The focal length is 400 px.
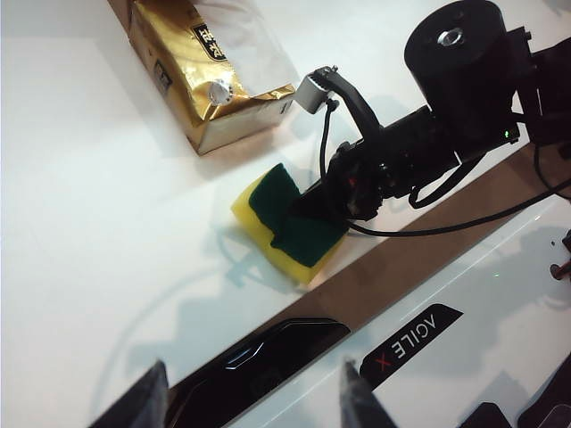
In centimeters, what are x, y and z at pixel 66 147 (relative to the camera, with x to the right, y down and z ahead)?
(-19.5, -5.8, 35.1)

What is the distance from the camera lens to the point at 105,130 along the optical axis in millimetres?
367

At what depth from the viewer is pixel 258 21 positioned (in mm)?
391

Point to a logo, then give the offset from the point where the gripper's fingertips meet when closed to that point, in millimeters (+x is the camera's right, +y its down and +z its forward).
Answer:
(419, 334), offset (136, 82, 311)

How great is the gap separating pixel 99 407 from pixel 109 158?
20.3 centimetres

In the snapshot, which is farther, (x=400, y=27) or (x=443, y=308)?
(x=400, y=27)

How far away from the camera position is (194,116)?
1.153 feet

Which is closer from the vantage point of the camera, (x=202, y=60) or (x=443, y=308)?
(x=202, y=60)

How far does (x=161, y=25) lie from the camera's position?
353 mm

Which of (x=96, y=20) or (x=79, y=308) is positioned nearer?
(x=79, y=308)

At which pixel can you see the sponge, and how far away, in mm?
(294, 227), 367 mm

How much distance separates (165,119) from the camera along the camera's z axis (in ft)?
1.28

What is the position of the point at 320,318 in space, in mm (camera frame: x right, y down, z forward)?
(26, 98, 384)

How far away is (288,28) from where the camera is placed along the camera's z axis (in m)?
0.48

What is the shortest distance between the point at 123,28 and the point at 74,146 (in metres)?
0.14

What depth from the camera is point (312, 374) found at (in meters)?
0.36

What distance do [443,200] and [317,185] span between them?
7.43 inches

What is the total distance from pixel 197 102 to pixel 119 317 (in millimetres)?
187

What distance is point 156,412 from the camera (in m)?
0.09

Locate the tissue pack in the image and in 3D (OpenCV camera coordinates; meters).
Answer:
(204, 81), at (-0.076, -0.115, 0.348)
